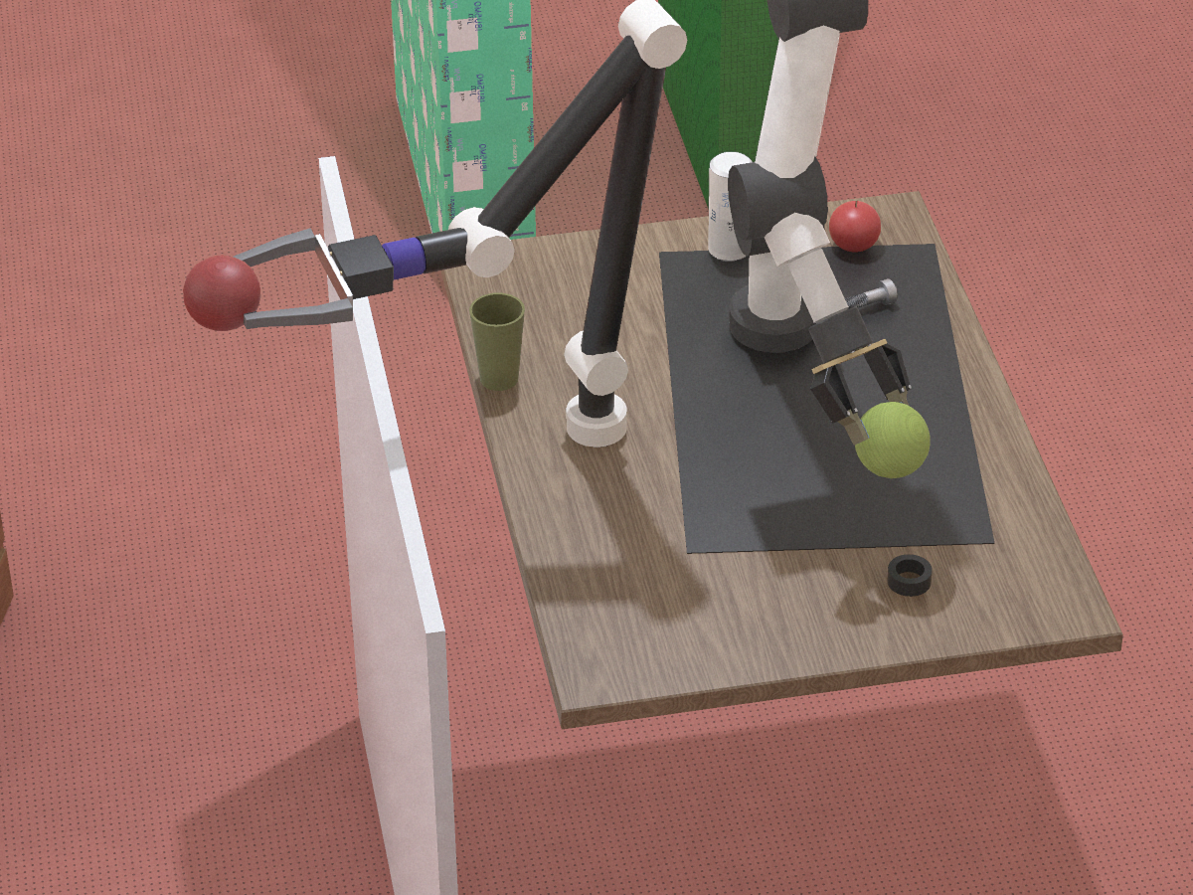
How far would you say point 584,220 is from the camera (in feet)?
18.406

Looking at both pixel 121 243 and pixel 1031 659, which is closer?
pixel 1031 659

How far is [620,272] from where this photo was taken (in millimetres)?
3771

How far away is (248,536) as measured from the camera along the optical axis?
5.001 meters

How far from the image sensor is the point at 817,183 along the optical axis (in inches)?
144.45

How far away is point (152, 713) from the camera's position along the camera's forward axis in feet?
15.461

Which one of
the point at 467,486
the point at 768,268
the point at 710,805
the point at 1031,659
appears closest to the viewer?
the point at 1031,659

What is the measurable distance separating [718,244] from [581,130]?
1.901 feet

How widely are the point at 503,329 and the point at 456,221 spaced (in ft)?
0.959

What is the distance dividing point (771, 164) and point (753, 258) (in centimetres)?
33.4

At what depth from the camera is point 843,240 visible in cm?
416.1

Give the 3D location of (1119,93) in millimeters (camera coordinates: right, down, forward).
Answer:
(916, -619, 5888)

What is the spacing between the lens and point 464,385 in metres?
5.274

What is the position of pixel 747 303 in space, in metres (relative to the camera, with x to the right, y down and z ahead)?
(0.182, -0.173, 4.053)

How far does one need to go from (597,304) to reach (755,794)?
3.387 feet

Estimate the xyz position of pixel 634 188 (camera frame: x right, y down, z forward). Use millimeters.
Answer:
(42, -285, 3707)

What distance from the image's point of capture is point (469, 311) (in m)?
3.934

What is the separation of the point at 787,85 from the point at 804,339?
47.1 cm

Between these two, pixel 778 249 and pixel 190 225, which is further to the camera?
pixel 190 225

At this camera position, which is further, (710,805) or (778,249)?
(710,805)

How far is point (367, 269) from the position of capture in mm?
3580

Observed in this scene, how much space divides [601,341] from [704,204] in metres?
1.851

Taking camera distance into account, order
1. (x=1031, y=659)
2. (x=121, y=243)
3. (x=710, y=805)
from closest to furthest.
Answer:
(x=1031, y=659) → (x=710, y=805) → (x=121, y=243)
